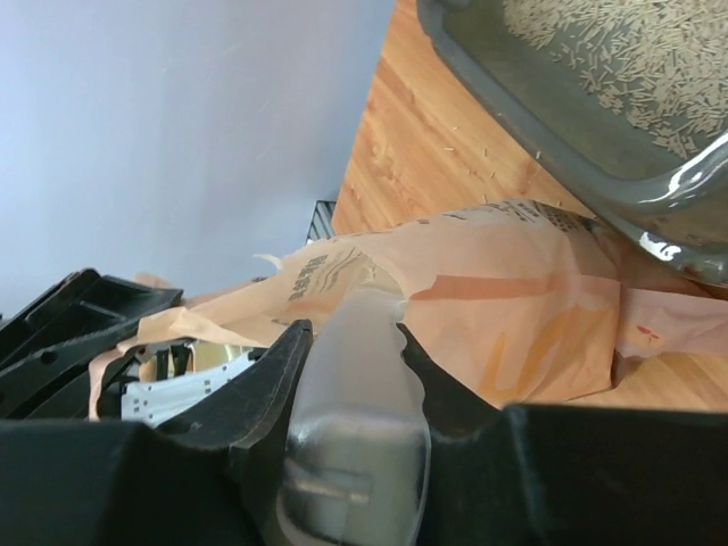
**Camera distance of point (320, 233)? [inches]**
Somewhere near 32.2 inches.

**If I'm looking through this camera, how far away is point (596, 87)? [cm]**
Roughly 33.1 centimetres.

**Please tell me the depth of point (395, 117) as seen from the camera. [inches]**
23.2 inches, roughly.

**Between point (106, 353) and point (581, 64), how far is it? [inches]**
Best guess: 14.2 inches.

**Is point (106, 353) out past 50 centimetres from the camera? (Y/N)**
N.

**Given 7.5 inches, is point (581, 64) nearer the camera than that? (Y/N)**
N.

